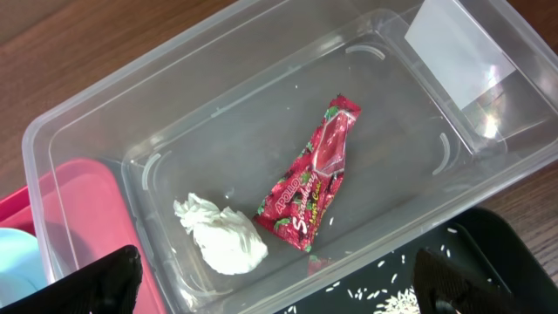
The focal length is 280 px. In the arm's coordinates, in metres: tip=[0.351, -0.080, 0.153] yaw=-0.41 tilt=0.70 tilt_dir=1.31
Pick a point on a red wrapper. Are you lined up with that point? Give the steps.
Red wrapper: at (291, 210)
Going straight down, the gripper lands at: (300, 243)
Offset right in the picture ≈ -0.007 m
Offset up in the picture ≈ 0.028 m
Picture right, in the arm's axes = (cos(yaw), sin(yaw)) = (cos(-0.41), sin(-0.41)) = (0.917, -0.399)
Picture up, in the arm's axes = (-sin(yaw), cos(yaw)) = (0.399, 0.917)
Move = offset right × picture right + offset up × picture up = -0.007 × (0.917, -0.399) + 0.028 × (0.399, 0.917) = (0.005, 0.028) m
New position = tip + move = (0.351, -0.080) + (0.005, 0.028) = (0.356, -0.052) m
Length of the move = √(0.005² + 0.028²) = 0.028 m
Lined up (within 0.02 m)? 0.028 ≥ 0.02, so no
